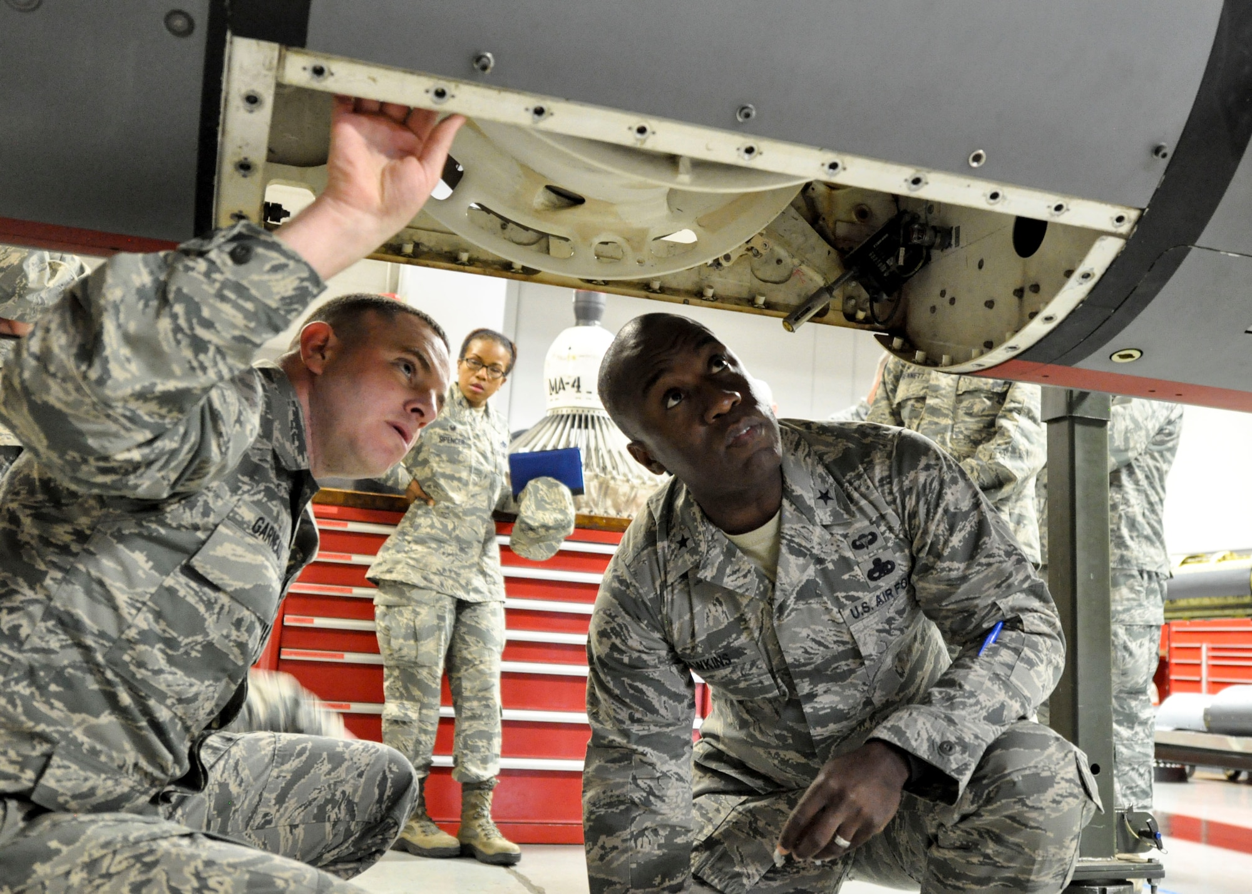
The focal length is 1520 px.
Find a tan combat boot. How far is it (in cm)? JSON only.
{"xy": [483, 829], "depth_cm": 464.6}
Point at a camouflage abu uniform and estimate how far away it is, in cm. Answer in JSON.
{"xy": [1133, 577], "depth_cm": 459.4}
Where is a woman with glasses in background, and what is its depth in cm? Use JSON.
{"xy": [448, 603], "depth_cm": 475.5}
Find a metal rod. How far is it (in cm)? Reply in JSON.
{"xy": [1084, 587], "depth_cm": 375.2}
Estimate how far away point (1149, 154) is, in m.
2.86
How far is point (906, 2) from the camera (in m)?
2.67
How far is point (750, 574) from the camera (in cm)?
320.1
